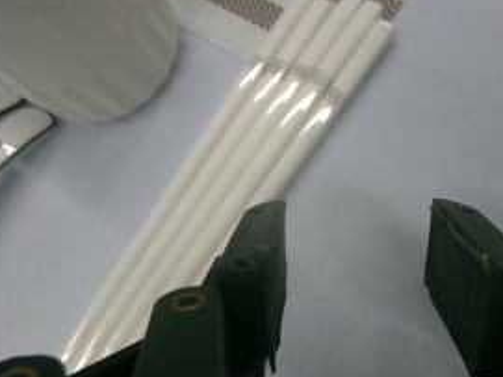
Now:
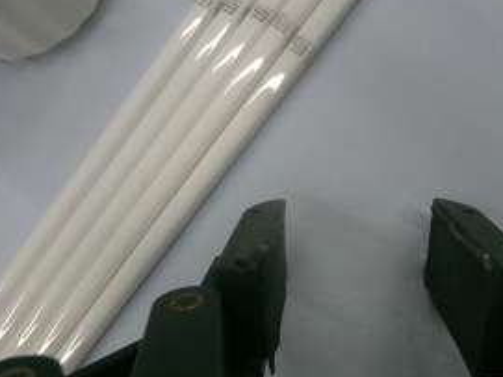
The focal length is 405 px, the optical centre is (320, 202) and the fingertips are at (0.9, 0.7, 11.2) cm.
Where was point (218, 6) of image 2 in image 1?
[265, 67]
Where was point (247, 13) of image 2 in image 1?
[290, 71]
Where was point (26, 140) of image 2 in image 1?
[114, 184]
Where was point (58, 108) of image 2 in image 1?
[138, 158]
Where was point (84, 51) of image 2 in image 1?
[159, 109]
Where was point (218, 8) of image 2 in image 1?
[265, 69]
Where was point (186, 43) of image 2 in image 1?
[240, 99]
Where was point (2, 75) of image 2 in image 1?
[97, 133]
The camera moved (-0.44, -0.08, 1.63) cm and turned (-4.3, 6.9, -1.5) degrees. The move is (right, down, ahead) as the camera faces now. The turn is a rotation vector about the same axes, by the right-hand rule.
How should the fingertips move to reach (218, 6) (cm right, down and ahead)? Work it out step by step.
Same point in image 1: (265, 67)
Lens distortion: small
Without the rotation = (265, 67) rotated by (4.3, -6.9, 1.5) degrees = (216, 26)
Parallax in y = 26 − 6 = 20 px
Pixels from centre = 26 − 202 = -176 px
Depth = (focal length × move down − pixels from centre × move ahead) ÷ parallax = (405 × (-0.08) − (-176) × 1.63) ÷ 20 = (-32.4 − (-286.88)) ÷ 20 = 254.48 ÷ 20 = 12.7 cm
Right of the camera = (x − centre x) × depth ÷ focal length = (218 − 320) × 12.7 ÷ 405 = -3.2 cm
Down from the camera = (y − centre y) × depth ÷ focal length = (6 − 202) × 12.7 ÷ 405 = -6.1 cm
From the fingertips = (right, down, depth) − fingertips = (-3.2, -6.1, 12.7) − (0.9, 0.7, 11.2) = (-4.1, -6.8, 1.5) cm
Would closing now pinch that exact spot? no
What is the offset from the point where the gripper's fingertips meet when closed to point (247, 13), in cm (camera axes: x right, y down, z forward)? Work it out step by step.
Same point in image 1: (290, 71)
Lens distortion: small
Without the rotation = (290, 71) rotated by (4.3, -6.9, 1.5) degrees = (243, 33)
Parallax in y = 33 − 13 = 20 px
Pixels from centre = 33 − 202 = -169 px
Depth = (focal length × move down − pixels from centre × move ahead) ÷ parallax = (405 × (-0.08) − (-169) × 1.63) ÷ 20 = (-32.4 − (-275.47)) ÷ 20 = 243.07 ÷ 20 = 12.2 cm
Right of the camera = (x − centre x) × depth ÷ focal length = (247 − 320) × 12.2 ÷ 405 = -2.2 cm
Down from the camera = (y − centre y) × depth ÷ focal length = (13 − 202) × 12.2 ÷ 405 = -5.7 cm
From the fingertips = (right, down, depth) − fingertips = (-2.2, -5.7, 12.2) − (0.9, 0.7, 11.2) = (-3.1, -6.4, 1.0) cm
Would closing now pinch that exact spot? no
